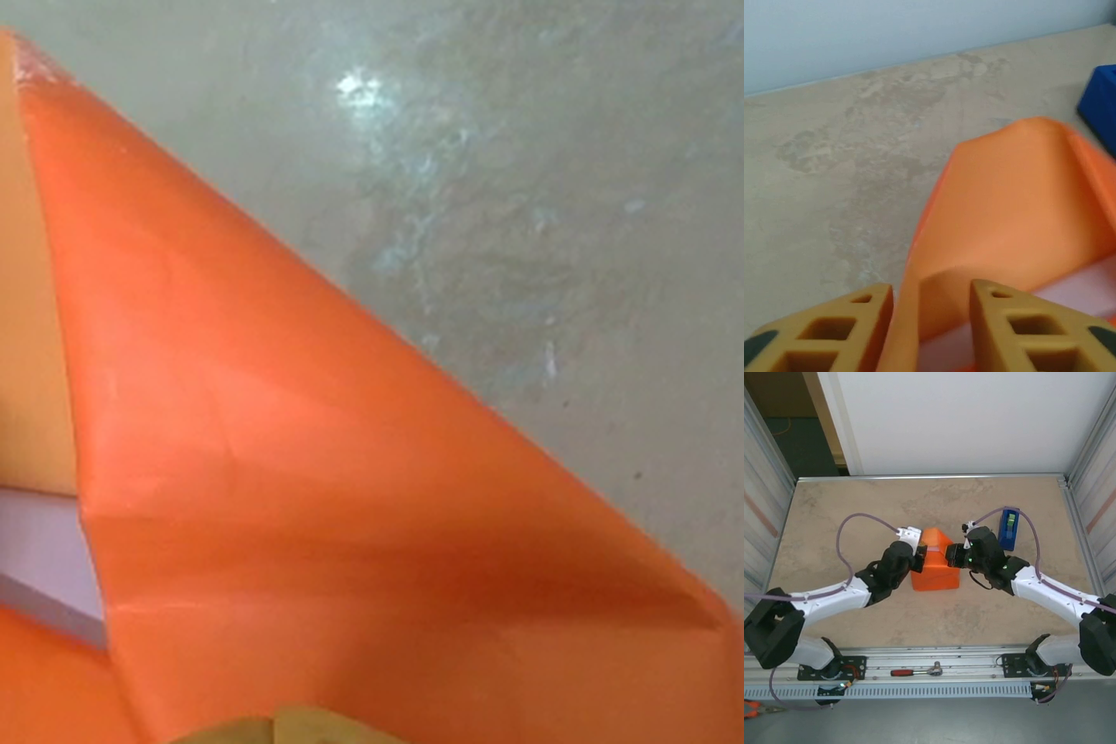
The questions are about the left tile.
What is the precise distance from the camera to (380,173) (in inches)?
12.59

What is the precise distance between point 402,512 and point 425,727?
2.1 centimetres

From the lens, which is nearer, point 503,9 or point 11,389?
point 11,389

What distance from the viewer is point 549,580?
94 mm

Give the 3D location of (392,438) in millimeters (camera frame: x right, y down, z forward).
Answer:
(2, 6, 88)

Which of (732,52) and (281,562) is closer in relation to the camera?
(281,562)

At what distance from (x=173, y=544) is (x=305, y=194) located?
0.251 meters

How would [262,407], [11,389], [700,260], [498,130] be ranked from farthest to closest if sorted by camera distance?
[498,130] → [700,260] → [11,389] → [262,407]

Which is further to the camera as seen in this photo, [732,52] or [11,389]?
[732,52]

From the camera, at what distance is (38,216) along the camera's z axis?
0.331ft

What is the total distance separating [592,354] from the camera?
0.863 feet

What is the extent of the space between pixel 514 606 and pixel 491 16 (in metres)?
0.260

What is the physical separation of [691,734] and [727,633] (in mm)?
11

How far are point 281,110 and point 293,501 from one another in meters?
0.285

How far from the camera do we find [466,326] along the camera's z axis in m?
0.285

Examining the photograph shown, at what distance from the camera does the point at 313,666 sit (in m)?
0.094

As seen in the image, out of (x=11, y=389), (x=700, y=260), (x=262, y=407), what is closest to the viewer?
(x=262, y=407)

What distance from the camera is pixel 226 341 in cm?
9.0

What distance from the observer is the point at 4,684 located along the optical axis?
119mm

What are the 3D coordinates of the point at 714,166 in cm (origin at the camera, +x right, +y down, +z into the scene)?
(8.7, -5.2, 26.3)

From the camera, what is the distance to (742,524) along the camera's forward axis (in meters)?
0.231

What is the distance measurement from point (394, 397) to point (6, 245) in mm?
48

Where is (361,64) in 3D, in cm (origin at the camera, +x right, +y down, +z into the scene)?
(-0.4, -10.4, 34.0)
